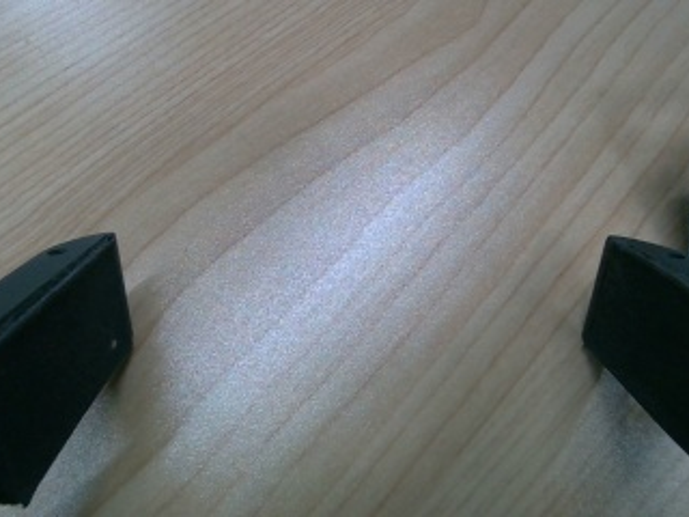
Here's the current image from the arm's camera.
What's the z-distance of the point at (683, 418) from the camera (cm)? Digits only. 7.0
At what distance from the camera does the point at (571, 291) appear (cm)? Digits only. 10.4
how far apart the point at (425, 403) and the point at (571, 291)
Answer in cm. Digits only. 4.1
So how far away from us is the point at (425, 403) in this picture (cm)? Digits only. 9.4
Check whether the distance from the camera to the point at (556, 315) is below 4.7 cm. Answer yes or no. no
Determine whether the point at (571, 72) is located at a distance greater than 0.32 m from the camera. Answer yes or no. no
